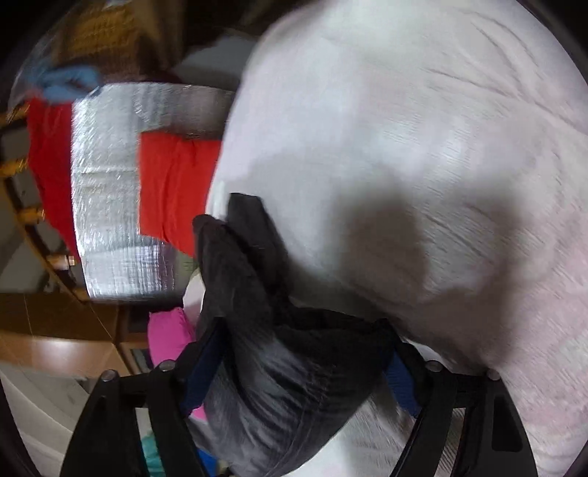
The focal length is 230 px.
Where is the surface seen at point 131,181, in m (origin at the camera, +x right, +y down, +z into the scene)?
(-0.604, -0.279, 0.620)

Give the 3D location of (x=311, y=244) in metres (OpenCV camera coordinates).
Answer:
(0.009, -0.009, 0.149)

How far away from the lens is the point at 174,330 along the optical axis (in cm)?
46.4

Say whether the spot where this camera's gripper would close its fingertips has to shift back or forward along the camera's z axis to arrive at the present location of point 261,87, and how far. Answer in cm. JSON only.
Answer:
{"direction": "forward", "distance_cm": 10.5}

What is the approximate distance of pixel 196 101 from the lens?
55.4 centimetres

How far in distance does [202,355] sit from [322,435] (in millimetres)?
69

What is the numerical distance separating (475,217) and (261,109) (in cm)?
26.3

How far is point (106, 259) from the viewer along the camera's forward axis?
0.713 meters

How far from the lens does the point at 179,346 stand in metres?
0.462

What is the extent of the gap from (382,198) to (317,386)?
87 millimetres

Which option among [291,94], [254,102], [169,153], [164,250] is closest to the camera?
[291,94]

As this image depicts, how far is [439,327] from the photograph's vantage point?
76 mm

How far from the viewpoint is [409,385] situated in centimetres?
6.5

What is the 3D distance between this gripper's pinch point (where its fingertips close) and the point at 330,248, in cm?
4.7

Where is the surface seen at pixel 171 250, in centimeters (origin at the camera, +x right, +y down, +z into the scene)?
(-54.5, -3.6, 86.5)

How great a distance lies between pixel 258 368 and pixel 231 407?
0.039 m

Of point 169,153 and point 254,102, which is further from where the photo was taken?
point 169,153

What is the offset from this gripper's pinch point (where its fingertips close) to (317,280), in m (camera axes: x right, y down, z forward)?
(0.012, -0.023, 0.015)

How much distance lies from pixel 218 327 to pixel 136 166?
2.666ft

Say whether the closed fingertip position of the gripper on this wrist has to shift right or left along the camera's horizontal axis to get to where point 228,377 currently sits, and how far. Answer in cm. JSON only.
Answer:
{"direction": "left", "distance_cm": 3.6}

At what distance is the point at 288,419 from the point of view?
78 mm

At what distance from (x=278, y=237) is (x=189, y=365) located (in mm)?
134

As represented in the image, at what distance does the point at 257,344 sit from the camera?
87mm

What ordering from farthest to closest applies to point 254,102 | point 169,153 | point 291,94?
1. point 169,153
2. point 254,102
3. point 291,94

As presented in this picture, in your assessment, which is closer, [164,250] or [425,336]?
[425,336]

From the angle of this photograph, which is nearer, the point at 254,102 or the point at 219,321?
the point at 219,321

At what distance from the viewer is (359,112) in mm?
105
